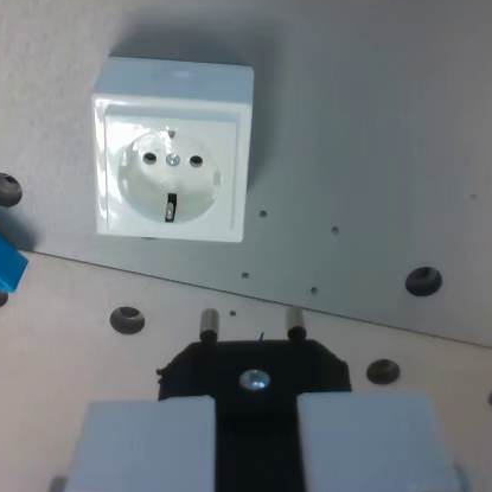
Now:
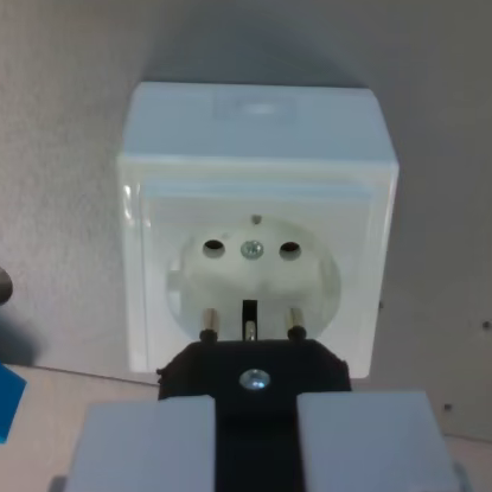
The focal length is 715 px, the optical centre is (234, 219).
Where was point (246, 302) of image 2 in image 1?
[169, 195]
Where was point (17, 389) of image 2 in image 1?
[23, 264]
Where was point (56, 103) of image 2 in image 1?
[56, 69]
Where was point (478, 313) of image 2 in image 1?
[329, 221]
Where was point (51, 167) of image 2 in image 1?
[51, 111]
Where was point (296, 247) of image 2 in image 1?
[200, 160]
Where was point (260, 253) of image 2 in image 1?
[177, 162]
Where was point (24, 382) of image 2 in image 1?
[27, 260]
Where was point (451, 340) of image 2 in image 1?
[313, 240]
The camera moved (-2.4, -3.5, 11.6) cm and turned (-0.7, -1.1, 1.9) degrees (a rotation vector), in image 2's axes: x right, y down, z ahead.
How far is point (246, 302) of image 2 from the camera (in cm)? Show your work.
In image 1: (169, 195)
Lens distortion: small
Corrected for the turn = (169, 195) rotated by (0.7, 1.1, -1.9) degrees = (182, 188)
Parallax in y = 188 − 302 = -114 px
Pixels from centre = 188 − 219 = -31 px
Depth = (focal length × move down − pixels from centre × move ahead) ÷ parallax = (715 × (-3.5) − (-31) × 11.6) ÷ (-114) = (-2502.5 − (-359.6)) ÷ (-114) = -2142.9 ÷ (-114) = 18.8 cm
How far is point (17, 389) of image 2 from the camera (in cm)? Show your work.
In image 1: (23, 264)
Lens distortion: small
Corrected for the turn = (23, 264) rotated by (0.7, 1.1, -1.9) degrees = (39, 262)
Parallax in y = 262 − 389 = -127 px
Pixels from centre = 262 − 219 = 43 px
Depth = (focal length × move down − pixels from centre × move ahead) ÷ parallax = (715 × (-3.5) − 43 × 11.6) ÷ (-127) = (-2502.5 − 498.8) ÷ (-127) = -3001.3 ÷ (-127) = 23.6 cm
